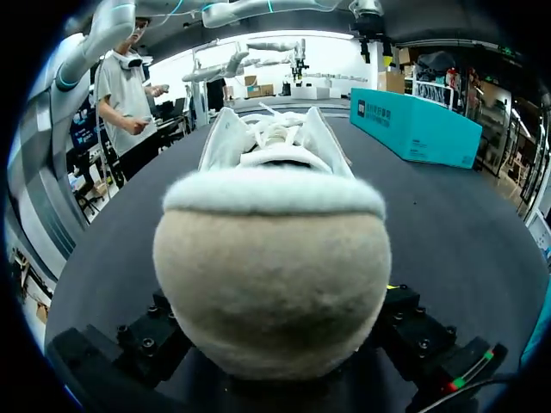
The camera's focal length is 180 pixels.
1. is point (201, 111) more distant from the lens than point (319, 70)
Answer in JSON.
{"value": false}
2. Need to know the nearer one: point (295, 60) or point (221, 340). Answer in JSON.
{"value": "point (221, 340)"}
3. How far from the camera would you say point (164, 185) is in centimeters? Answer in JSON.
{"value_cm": 28.1}
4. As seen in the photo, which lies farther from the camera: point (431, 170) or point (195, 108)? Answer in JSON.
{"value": "point (195, 108)"}
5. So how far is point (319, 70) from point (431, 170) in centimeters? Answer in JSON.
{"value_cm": 386.9}
